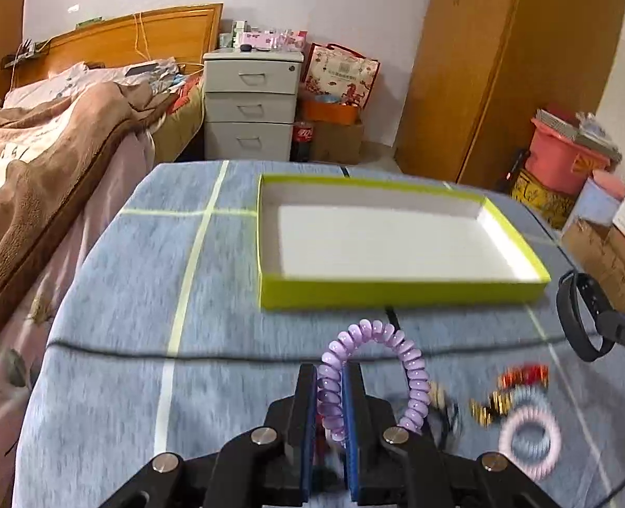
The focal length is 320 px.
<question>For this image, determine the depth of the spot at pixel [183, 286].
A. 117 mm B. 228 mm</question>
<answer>B</answer>
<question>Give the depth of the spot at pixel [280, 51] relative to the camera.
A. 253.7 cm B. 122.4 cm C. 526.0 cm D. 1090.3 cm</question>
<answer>B</answer>
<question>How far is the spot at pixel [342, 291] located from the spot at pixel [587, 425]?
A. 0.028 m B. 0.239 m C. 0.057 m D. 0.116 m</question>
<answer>B</answer>
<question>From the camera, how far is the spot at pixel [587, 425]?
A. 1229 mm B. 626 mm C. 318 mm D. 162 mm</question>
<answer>D</answer>
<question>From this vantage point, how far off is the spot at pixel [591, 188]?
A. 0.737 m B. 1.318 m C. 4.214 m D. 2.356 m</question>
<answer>A</answer>
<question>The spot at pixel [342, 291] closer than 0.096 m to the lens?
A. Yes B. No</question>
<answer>B</answer>
